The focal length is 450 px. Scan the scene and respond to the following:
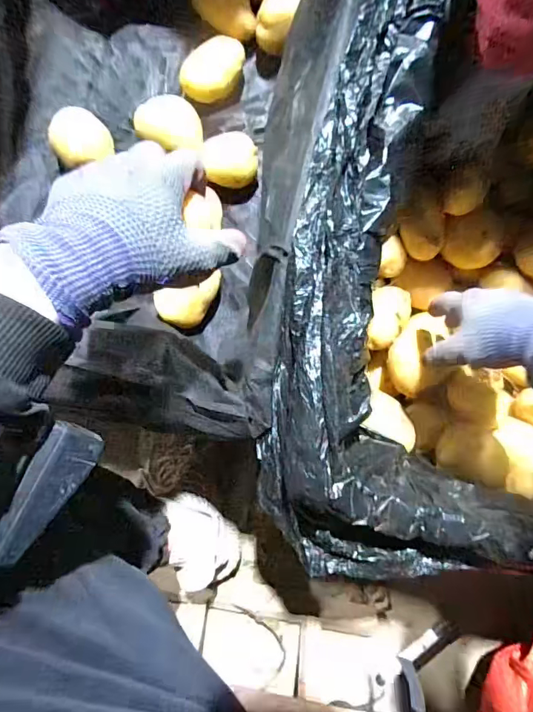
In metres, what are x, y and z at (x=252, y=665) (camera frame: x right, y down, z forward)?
(-0.019, 0.419, 0.615)

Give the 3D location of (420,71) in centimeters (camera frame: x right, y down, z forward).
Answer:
(10.7, -19.8, 31.6)

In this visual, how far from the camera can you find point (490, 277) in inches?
20.81

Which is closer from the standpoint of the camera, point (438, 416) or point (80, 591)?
point (80, 591)

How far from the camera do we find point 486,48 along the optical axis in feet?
1.12

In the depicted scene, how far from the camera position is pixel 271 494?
355 millimetres

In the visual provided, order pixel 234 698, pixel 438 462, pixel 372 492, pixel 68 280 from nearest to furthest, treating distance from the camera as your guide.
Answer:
pixel 68 280
pixel 372 492
pixel 234 698
pixel 438 462

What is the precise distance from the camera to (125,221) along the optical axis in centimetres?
23.0

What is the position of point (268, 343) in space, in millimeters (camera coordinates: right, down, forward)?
(1, -10, 350)

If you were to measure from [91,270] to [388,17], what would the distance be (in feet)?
0.92

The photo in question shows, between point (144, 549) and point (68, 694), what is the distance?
0.14 metres

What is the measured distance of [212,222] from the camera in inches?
21.22

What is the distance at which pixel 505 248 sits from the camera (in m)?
0.51

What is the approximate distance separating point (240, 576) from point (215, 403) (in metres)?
0.36

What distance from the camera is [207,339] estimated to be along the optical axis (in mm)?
569

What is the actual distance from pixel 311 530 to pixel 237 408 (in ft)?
0.38

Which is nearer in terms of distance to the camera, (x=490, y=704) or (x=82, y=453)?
(x=82, y=453)

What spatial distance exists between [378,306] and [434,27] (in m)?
0.25

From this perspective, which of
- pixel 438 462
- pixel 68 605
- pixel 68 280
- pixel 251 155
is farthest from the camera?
pixel 251 155

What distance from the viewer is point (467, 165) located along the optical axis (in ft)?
1.52

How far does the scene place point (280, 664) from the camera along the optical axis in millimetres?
600

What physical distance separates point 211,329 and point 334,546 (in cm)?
30.8

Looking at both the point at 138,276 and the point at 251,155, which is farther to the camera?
the point at 251,155
